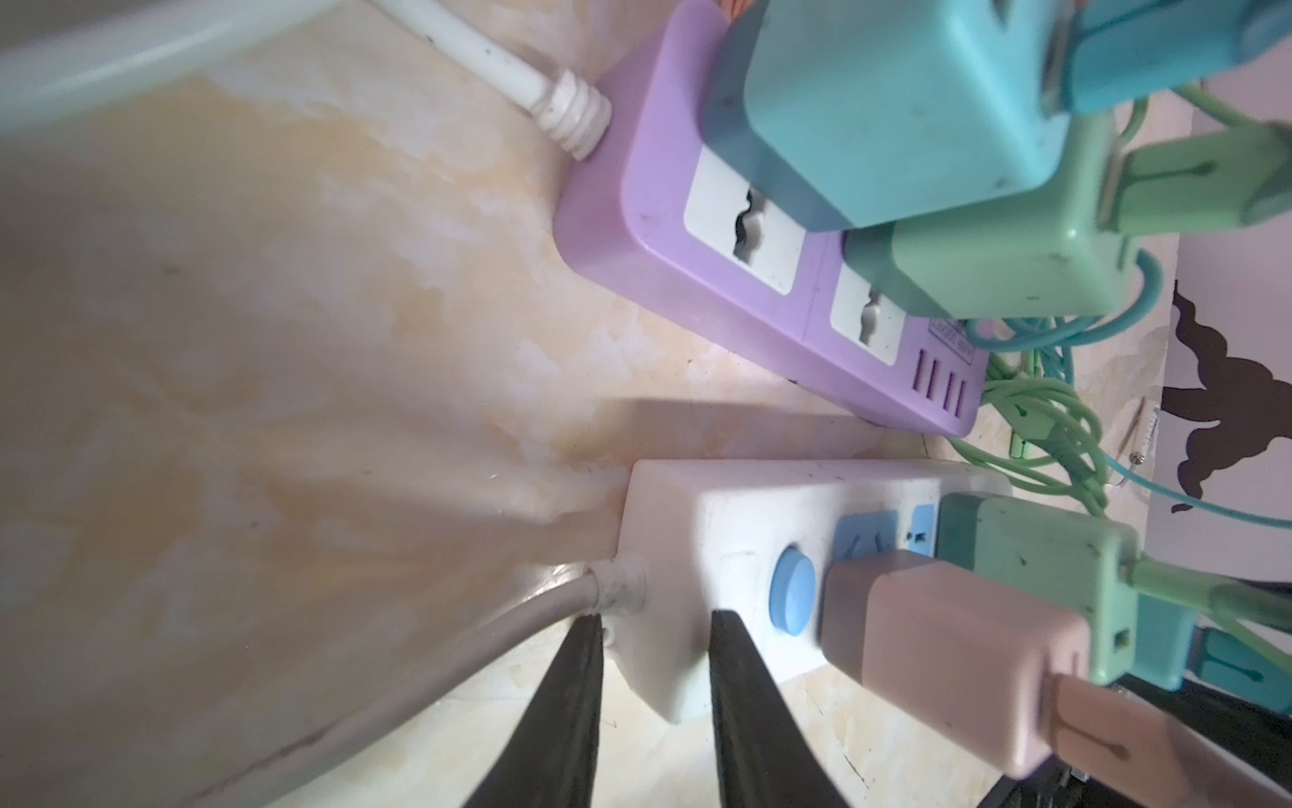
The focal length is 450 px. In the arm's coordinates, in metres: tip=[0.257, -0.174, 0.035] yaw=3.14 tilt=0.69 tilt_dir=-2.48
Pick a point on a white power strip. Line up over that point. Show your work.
White power strip: pixel (714, 533)
Spot straight below the gripper: (619, 616)
Offset right in the image: about 0.014 m
Offset up in the image: about 0.021 m
Image right, in the arm's axes = (cos(yaw), sin(yaw)) = (cos(3.14), sin(3.14)) = (-1.000, 0.002)
Image up, in the arm's axes = (-sin(yaw), cos(yaw)) = (-0.002, -1.000)
Move = offset right * image right + offset up * image up = 0.014 * (-1.000, 0.002) + 0.021 * (-0.002, -1.000) = (-0.014, -0.021) m
Goal = tip + move = (0.257, -0.174) + (-0.014, -0.021) = (0.243, -0.195) m
Distance to move = sqrt((-0.014)^2 + (-0.021)^2) = 0.025 m
Lined up before moving (within 0.02 m)? 0.025 >= 0.02, so no
